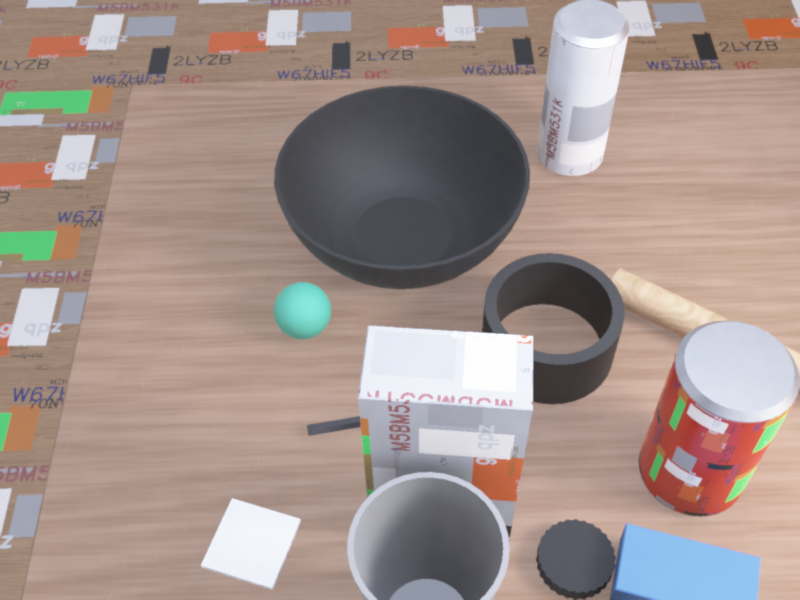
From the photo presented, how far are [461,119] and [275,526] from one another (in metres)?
0.336

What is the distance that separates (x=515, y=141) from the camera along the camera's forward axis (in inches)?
28.30

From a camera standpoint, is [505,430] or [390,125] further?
[390,125]

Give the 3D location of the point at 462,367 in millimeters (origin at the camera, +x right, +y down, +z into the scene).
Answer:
(30, 33, 485)

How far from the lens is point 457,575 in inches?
22.50

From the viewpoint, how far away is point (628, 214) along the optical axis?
0.767m

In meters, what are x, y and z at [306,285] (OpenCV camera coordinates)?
(-0.064, -0.010, 0.681)

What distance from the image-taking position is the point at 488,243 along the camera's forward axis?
65.9 cm

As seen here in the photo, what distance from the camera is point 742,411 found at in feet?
1.702

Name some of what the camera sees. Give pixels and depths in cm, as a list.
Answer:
- can (716,416): 52.3 cm

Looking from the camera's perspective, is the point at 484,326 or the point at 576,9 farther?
the point at 576,9

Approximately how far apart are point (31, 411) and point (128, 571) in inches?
36.79

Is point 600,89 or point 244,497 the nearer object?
point 244,497

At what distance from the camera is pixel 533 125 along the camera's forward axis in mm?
829

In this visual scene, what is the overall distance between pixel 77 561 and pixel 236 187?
31.8 cm

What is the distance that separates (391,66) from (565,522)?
1439 millimetres

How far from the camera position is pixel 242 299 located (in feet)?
2.370

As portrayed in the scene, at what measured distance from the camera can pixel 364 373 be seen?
48.3 cm
